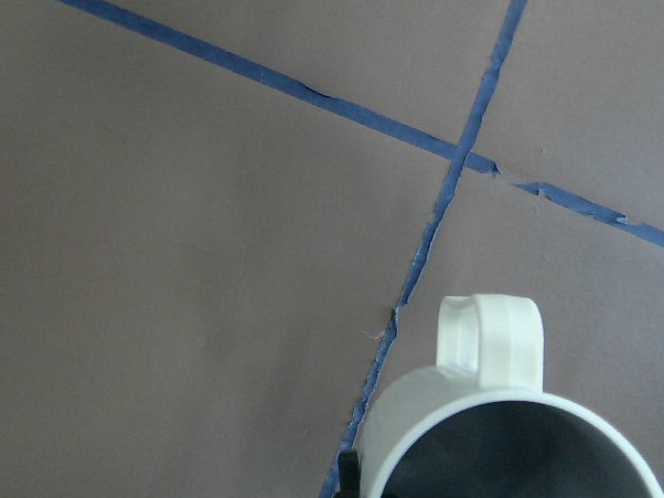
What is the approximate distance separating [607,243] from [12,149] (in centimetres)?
38.2

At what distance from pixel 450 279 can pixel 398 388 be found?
14.8 cm

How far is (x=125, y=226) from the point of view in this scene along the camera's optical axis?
1.025 feet

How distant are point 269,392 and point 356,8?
24.7cm

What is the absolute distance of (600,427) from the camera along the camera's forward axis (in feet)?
0.60

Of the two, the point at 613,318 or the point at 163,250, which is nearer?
the point at 163,250

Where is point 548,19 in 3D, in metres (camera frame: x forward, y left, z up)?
(0.327, -0.138, 0.146)

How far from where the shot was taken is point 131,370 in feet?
1.06

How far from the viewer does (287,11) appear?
0.31 meters

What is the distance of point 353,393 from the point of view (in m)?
0.34

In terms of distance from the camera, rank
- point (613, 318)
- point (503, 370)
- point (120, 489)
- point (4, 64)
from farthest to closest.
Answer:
point (613, 318)
point (120, 489)
point (4, 64)
point (503, 370)

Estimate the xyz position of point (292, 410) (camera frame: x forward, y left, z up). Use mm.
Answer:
(338, 26, -106)

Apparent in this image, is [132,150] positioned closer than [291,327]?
Yes

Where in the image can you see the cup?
(494, 424)

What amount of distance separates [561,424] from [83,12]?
32.4 cm

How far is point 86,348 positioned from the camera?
0.32 meters

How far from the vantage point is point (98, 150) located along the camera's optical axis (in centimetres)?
30.6

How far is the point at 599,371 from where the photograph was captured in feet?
1.18
